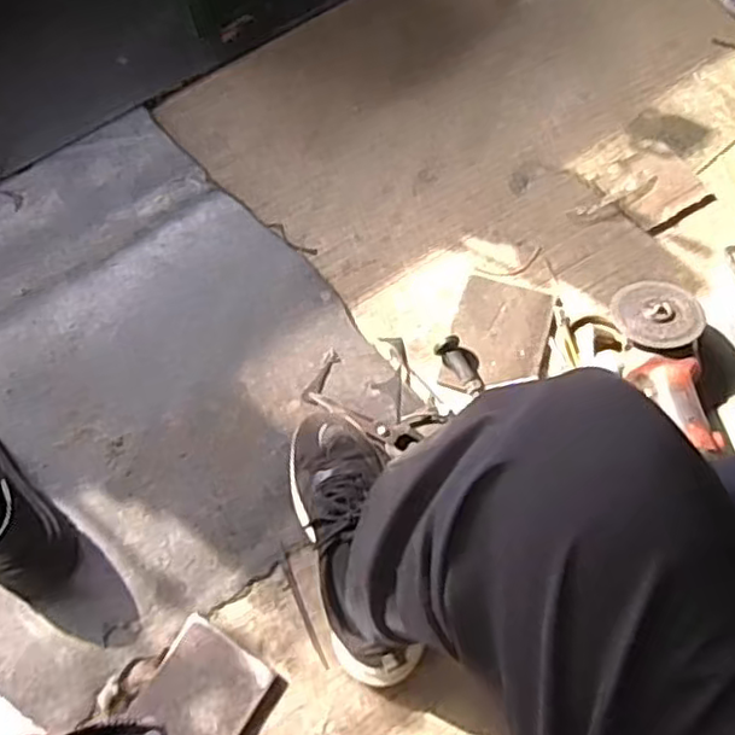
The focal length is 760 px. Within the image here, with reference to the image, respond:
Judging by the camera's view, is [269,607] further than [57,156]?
No

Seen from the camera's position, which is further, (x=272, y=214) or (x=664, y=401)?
(x=272, y=214)

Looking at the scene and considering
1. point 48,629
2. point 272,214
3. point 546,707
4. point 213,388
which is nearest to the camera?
point 546,707

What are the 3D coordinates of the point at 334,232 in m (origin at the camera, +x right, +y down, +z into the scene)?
(-0.039, -0.170, 0.917)

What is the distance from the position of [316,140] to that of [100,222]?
288mm

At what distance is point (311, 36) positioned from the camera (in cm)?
103.2

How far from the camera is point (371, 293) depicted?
887mm

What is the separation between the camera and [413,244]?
0.92 m

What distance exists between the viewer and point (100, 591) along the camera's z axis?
29.34 inches

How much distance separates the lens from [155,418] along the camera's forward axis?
0.81 metres

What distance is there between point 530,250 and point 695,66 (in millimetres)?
373

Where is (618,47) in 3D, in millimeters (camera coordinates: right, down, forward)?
(346, -444, 998)

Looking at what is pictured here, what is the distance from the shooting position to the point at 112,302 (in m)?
0.86

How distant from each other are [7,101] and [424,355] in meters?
0.66

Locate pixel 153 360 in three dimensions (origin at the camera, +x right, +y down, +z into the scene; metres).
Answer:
(-0.230, -0.013, 0.830)

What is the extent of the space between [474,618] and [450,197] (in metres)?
0.64

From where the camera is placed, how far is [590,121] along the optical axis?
0.97m

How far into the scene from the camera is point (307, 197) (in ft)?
3.06

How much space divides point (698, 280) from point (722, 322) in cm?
6.4

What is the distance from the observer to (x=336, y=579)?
2.217ft

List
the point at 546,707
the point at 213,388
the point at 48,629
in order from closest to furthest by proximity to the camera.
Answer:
the point at 546,707, the point at 48,629, the point at 213,388

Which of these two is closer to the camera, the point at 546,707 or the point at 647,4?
the point at 546,707

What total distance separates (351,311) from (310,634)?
0.34 m
